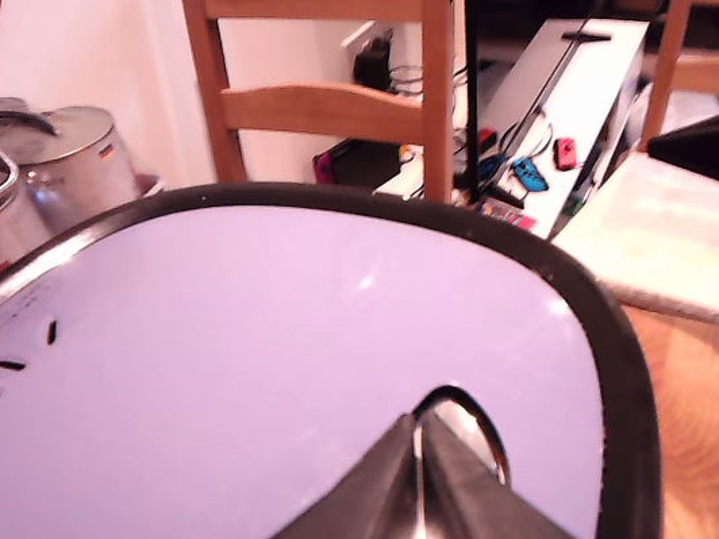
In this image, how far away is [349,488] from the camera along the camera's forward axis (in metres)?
0.096

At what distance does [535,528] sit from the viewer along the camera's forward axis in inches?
3.20

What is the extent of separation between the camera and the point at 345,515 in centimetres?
8.8

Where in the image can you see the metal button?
(476, 434)

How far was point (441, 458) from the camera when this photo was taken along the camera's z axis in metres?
0.105
